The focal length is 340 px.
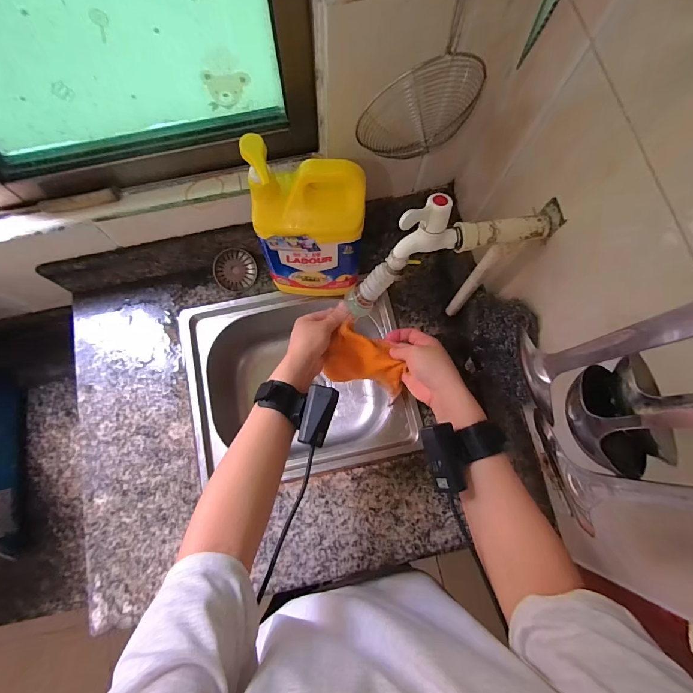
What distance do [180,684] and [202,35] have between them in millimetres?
604

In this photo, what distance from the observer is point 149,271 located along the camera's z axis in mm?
623

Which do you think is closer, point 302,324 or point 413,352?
point 413,352

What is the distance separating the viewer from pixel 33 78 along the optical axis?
395 millimetres

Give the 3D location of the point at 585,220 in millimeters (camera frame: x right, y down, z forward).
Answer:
(233, -122, 352)

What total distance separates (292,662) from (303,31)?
0.607m

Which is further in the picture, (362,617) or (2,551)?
(2,551)

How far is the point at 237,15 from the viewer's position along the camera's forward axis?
389mm

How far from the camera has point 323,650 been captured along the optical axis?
285 millimetres

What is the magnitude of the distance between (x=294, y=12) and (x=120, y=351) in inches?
22.16

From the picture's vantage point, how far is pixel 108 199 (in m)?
0.512

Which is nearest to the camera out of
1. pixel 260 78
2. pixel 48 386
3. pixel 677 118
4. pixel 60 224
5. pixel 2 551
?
pixel 677 118

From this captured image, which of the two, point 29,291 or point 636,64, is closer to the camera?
point 636,64

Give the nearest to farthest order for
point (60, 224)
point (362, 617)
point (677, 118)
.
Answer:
point (677, 118)
point (362, 617)
point (60, 224)

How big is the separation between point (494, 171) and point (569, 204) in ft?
0.514

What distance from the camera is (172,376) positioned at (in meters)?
0.597

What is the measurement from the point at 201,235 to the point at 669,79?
580 millimetres

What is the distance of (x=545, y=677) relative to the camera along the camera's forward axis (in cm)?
25.6

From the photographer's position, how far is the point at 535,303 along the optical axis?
45.1 cm

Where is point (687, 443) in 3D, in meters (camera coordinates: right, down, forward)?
(0.275, 0.080, 0.287)

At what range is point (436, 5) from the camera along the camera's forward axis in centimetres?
34.7

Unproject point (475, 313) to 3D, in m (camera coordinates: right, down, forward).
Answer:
(0.198, -0.049, 0.542)

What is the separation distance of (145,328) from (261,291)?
0.220 meters
